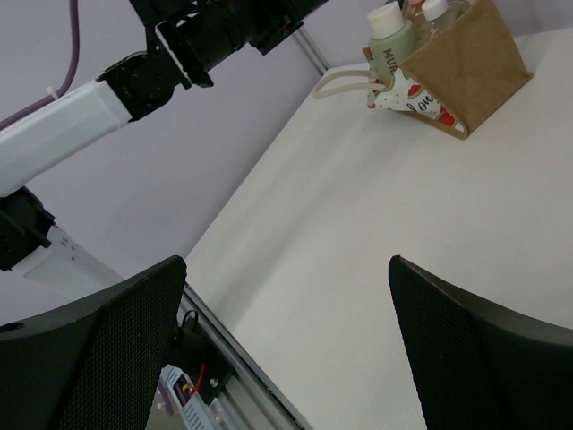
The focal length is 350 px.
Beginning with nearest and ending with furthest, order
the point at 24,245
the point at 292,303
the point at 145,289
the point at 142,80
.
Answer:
1. the point at 145,289
2. the point at 142,80
3. the point at 24,245
4. the point at 292,303

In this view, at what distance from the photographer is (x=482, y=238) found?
1.427 ft

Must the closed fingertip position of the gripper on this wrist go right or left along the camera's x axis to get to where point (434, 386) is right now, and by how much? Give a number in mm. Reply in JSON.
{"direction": "right", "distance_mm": 43}

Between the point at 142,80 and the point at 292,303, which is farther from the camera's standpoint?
the point at 292,303

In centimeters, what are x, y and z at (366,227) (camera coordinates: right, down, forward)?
(12.2, 1.6, 56.7)

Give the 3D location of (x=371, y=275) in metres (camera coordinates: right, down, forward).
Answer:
(0.117, 0.085, 0.509)

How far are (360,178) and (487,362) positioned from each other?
1.924 feet

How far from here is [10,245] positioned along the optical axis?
0.398 m

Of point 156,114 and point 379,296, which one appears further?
point 156,114

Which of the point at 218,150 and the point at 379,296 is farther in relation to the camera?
the point at 218,150

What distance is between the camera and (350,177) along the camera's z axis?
665 millimetres

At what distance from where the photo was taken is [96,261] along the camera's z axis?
494mm

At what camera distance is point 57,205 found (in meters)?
0.735

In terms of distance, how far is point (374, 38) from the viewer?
0.536m

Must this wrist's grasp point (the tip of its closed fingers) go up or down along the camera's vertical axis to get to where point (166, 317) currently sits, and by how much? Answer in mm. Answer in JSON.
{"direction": "down", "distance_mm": 19}

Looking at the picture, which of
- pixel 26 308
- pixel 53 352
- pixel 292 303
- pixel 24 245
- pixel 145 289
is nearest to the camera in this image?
pixel 53 352

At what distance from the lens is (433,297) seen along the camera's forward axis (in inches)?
3.97

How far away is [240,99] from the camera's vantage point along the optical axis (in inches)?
35.76

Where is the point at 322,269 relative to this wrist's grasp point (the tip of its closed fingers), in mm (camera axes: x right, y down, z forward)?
(54, 69, 426)

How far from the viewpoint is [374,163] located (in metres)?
0.643

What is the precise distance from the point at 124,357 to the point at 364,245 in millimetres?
480

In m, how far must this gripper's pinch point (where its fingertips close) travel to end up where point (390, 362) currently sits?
0.335

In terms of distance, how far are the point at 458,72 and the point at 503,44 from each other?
74 millimetres

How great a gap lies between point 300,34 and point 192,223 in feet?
1.908

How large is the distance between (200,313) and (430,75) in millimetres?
590

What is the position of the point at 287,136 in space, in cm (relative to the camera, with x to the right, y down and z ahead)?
(-0.8, -21.1, 92.4)

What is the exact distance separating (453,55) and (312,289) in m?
0.399
